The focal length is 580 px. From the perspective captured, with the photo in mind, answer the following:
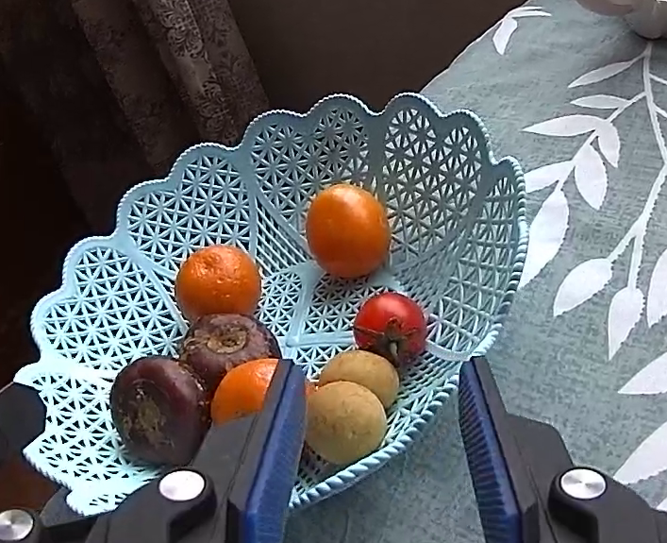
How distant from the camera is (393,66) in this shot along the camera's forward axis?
2.594 feet

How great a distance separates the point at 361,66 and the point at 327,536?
76.3 centimetres

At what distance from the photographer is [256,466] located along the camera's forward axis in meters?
0.088

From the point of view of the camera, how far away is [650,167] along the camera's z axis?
0.230m

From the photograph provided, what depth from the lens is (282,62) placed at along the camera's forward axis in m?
0.945

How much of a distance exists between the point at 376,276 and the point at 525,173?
0.281 feet

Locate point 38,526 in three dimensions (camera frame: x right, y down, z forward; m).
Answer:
(-0.043, 0.037, 0.071)

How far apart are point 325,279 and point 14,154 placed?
4.994 feet

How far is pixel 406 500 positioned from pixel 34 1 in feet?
4.318

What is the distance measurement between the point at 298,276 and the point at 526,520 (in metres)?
0.212

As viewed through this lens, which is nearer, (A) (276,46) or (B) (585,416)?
(B) (585,416)

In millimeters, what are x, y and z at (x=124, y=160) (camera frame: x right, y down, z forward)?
(-505, -258, 1311)

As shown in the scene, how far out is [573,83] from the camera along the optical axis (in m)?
0.298

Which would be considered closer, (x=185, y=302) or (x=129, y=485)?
(x=129, y=485)

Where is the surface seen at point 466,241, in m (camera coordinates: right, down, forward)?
(0.052, -0.012, 0.222)

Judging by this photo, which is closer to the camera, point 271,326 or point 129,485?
point 129,485

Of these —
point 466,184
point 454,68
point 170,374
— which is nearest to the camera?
point 170,374

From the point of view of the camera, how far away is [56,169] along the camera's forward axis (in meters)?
1.549

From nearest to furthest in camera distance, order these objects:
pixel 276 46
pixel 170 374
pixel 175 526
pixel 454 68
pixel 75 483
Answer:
pixel 175 526
pixel 75 483
pixel 170 374
pixel 454 68
pixel 276 46

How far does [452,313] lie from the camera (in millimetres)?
212

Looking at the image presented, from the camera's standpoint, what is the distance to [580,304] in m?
0.203

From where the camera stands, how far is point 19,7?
1.103 meters

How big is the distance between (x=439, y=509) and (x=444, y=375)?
44 mm
